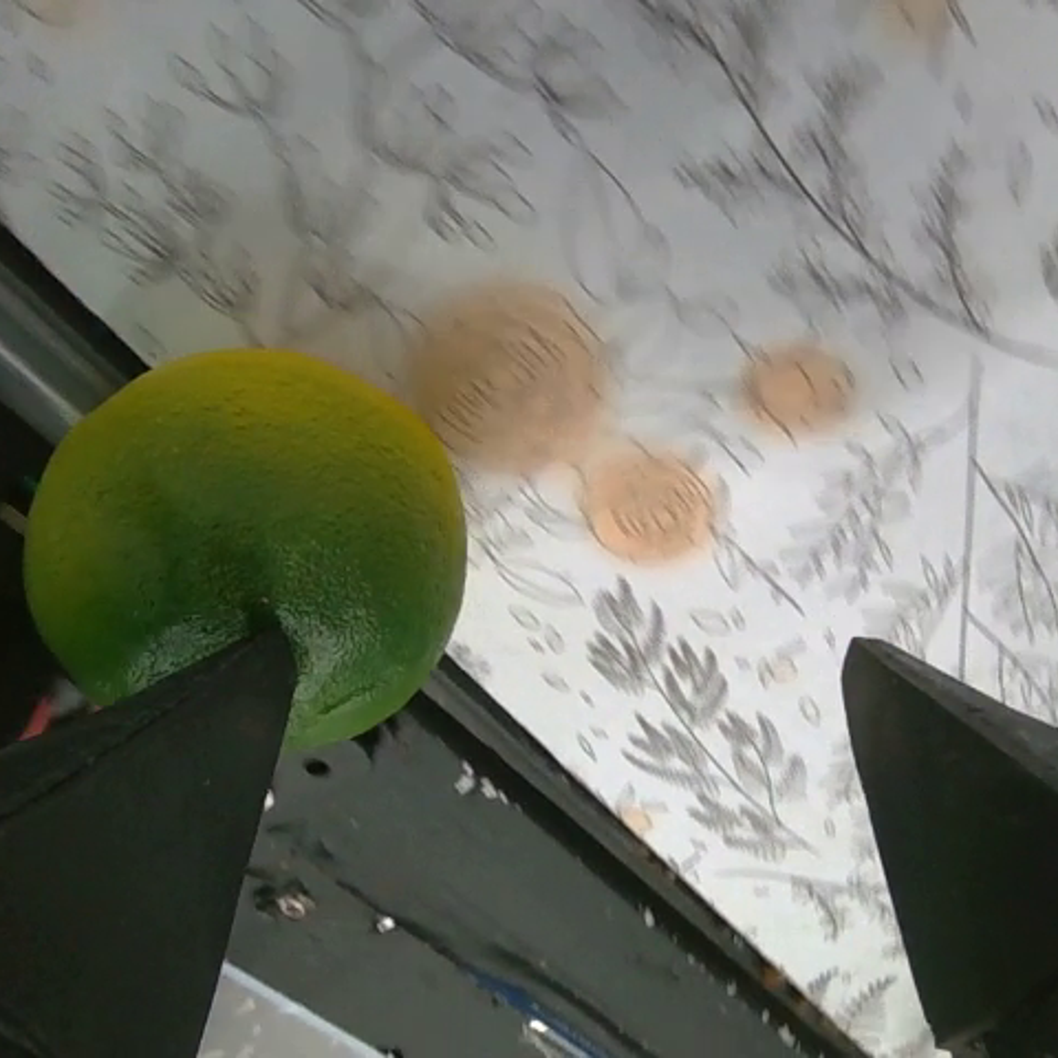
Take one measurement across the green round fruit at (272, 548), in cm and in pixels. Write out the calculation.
Real span: about 7.0 cm
Edges: (23, 532), (467, 561)
Span in pixels = sqrt((467 - 23)^2 + (561 - 532)^2) = 445 px
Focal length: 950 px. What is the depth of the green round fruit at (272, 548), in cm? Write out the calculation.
Distance from the camera = focal length * real span / span in pixels = 950 * 7.0 / 445 = 14.9 cm
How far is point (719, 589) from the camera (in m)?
0.212
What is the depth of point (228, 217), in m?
0.165
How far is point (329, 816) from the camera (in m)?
0.255
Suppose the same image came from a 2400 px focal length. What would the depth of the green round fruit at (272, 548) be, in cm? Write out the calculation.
Distance from the camera = focal length * real span / span in pixels = 2400 * 7.0 / 445 = 37.8 cm
